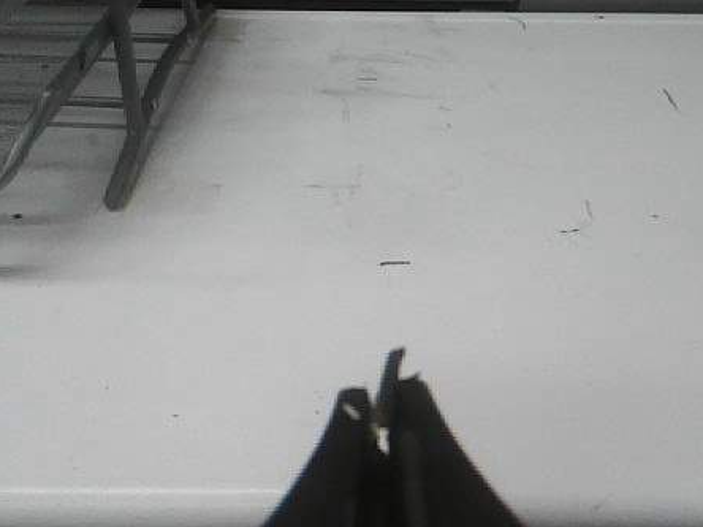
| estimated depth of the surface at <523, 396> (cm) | 31.8 |
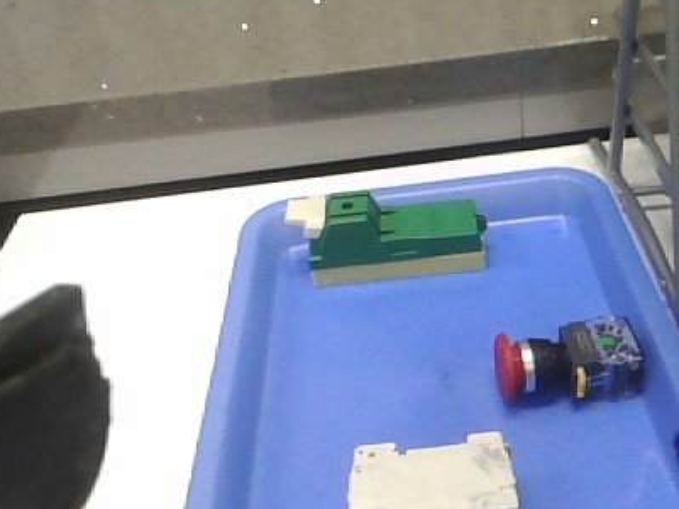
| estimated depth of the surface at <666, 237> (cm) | 54.3 |
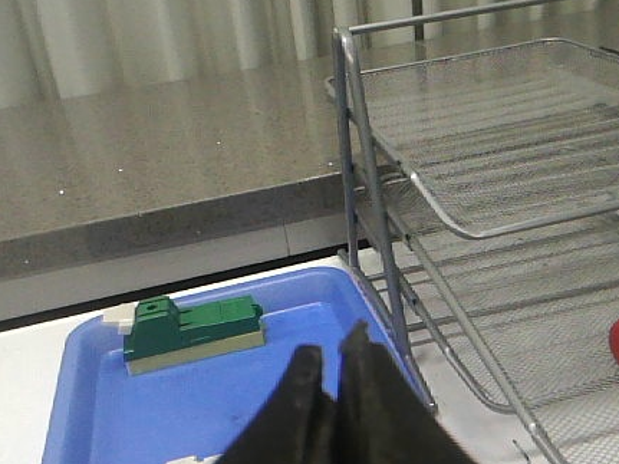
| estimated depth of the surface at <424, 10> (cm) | 135.1 |
